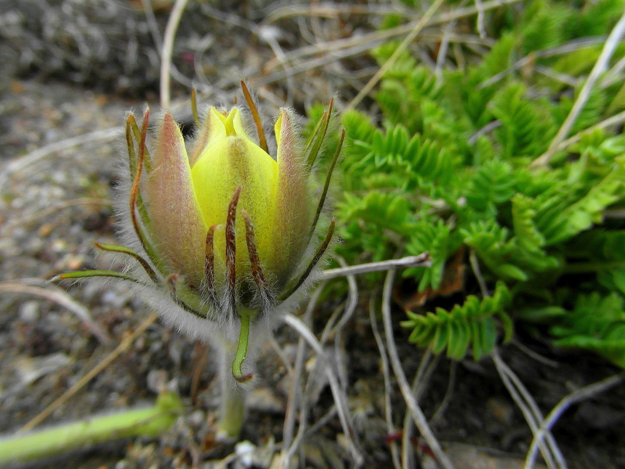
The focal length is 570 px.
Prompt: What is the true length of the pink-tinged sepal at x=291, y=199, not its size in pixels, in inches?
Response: 0.9 in.

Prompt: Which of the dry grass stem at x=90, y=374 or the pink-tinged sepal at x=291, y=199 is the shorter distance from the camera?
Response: The pink-tinged sepal.

